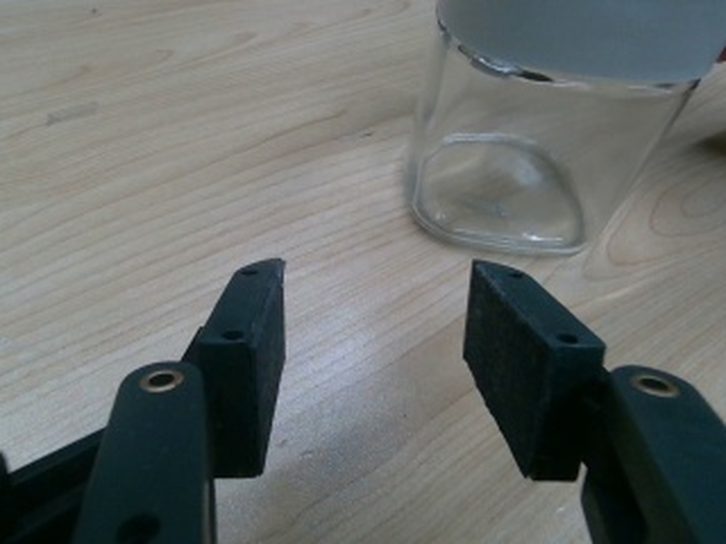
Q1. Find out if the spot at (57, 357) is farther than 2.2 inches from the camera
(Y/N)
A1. Y

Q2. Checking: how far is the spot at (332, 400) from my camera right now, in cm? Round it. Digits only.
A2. 14

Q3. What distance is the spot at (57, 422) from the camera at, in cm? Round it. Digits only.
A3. 12

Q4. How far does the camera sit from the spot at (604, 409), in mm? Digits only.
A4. 70

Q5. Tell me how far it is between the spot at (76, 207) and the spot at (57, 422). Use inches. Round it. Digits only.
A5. 3

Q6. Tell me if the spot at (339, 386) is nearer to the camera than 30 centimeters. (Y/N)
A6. Y

